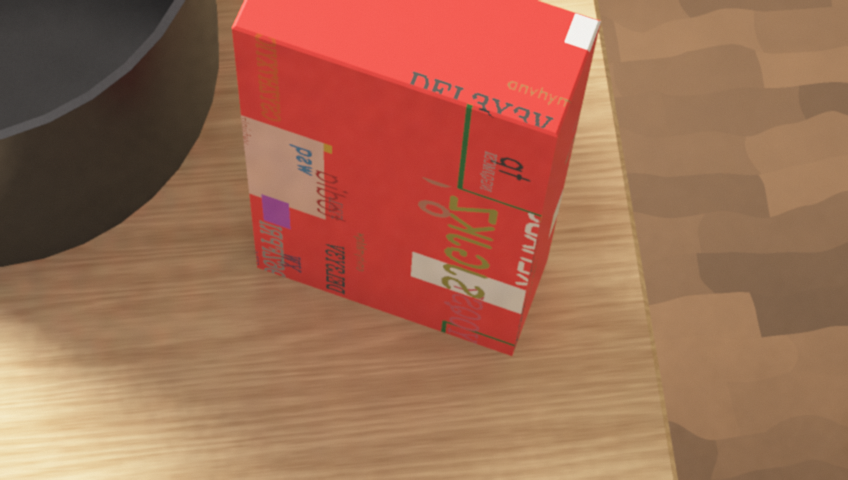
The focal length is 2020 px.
Which is closer: pixel column 432, row 35, pixel column 423, row 477?
Pixel column 432, row 35.
Give the depth of pixel column 665, row 95 relative to the camera. Round it. Write numbers in words.
One hundred seventy-one centimetres.
Straight-line distance, pixel column 377, row 138 to the box at column 412, row 150? Round it. Write numbers in words.
One centimetre.
Give the depth of pixel column 356, row 161 relative to the camera. Round it. Write numbers in words.
Fifty-nine centimetres.
